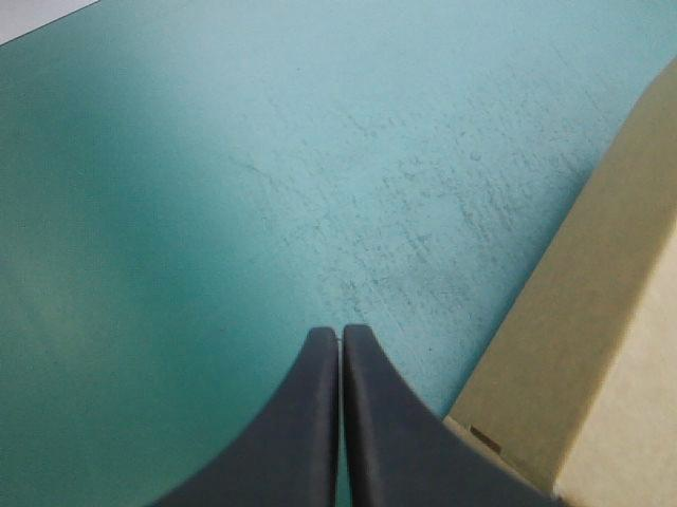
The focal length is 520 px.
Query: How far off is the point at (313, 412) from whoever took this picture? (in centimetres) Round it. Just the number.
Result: 8
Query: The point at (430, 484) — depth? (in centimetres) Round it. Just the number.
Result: 6
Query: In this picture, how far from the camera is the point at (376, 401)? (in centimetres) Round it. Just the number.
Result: 8
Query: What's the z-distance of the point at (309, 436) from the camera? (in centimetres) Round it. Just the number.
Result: 7
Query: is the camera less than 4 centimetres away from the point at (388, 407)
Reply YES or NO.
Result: NO
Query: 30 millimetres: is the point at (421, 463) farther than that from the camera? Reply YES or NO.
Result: YES
